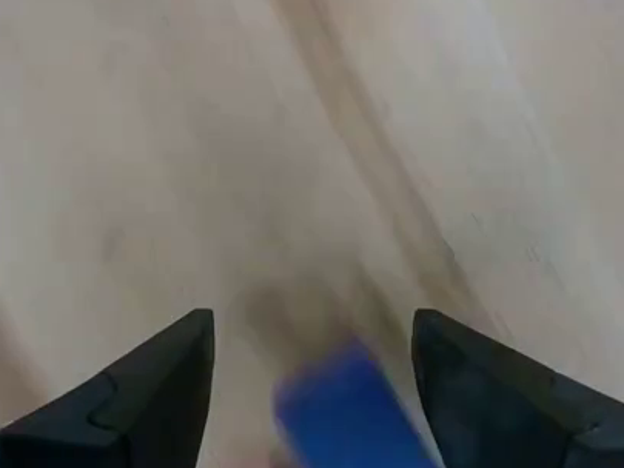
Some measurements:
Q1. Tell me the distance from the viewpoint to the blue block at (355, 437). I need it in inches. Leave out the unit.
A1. 4.7

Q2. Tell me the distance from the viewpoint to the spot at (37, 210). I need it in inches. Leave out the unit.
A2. 4.3

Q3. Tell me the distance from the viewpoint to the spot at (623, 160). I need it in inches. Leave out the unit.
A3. 5.1

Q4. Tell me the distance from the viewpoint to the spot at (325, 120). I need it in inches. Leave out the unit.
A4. 4.6

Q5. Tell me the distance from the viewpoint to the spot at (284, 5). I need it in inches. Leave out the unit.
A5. 4.5

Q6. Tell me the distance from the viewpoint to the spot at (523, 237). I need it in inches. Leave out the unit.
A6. 5.0

